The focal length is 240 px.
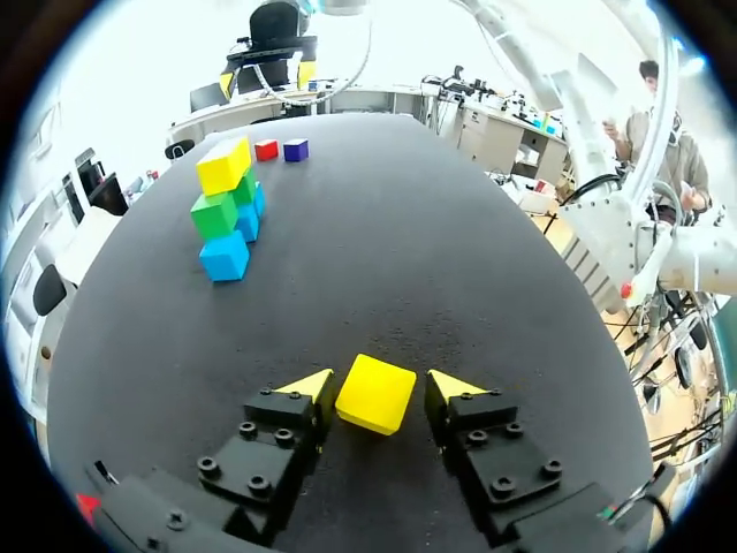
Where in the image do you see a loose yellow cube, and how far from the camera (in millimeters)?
(375,393), 102 millimeters

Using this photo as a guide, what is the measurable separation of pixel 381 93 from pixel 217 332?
3048 millimetres

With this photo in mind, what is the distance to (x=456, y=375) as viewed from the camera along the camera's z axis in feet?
0.462

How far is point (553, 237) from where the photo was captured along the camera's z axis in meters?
1.644

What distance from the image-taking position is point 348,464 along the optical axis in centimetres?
10.2

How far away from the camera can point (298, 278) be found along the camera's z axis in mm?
184

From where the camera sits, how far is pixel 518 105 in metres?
1.956

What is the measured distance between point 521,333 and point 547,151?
95.72 inches

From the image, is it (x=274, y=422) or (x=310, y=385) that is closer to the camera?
(x=274, y=422)

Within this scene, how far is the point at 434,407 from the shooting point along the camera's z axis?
0.092m

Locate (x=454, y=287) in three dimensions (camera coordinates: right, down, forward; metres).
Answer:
(0.060, 0.004, 0.189)

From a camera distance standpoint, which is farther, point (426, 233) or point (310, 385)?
point (426, 233)

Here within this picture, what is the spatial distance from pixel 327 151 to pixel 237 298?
323mm

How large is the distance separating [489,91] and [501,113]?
0.897 feet

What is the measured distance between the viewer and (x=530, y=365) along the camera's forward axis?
144 millimetres

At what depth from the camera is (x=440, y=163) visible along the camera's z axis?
0.371 meters

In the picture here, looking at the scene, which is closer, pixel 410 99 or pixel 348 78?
pixel 348 78

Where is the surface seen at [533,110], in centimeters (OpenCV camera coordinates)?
(183.2, -204.5, 189.3)
